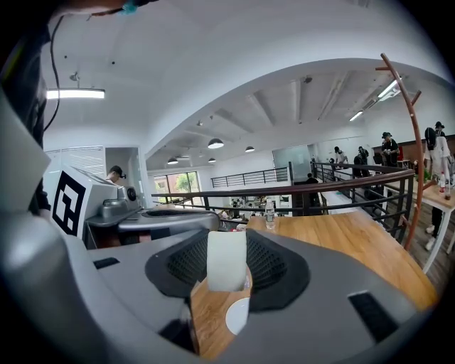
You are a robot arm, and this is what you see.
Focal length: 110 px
(1) Please determine how far apart the point at <266, 182> and the point at <149, 93> are.
a: 314 centimeters
b: 674 centimeters
c: 146 centimeters
d: 1449 centimeters
Solution: b: 674 centimeters
(2) The point at <180, 100> is how far from the point at <226, 188>?
a: 145 centimeters
b: 651 centimeters
c: 307 centimeters
d: 1379 centimeters
Solution: b: 651 centimeters
(3) How far off is the point at <266, 182> from whoever took this picture?
a: 1065 centimeters
b: 648 centimeters
c: 2881 centimeters
d: 1752 centimeters
Solution: b: 648 centimeters
(4) Which is closer: the point at <149, 93>, the point at <226, 188>?
a: the point at <226, 188>
b: the point at <149, 93>
Solution: b: the point at <149, 93>
(5) Who is nearer to the camera, the point at <144, 126> or the point at <180, 100>?
a: the point at <180, 100>
b: the point at <144, 126>
Solution: a: the point at <180, 100>
(6) Could you estimate how far the point at <170, 170> is from the camera?
a: 555 centimeters
b: 840 centimeters
Solution: a: 555 centimeters
(7) Depth reading at the point at <274, 99>?
a: 329 centimeters
b: 179 centimeters
c: 1112 centimeters
d: 605 centimeters
Solution: a: 329 centimeters
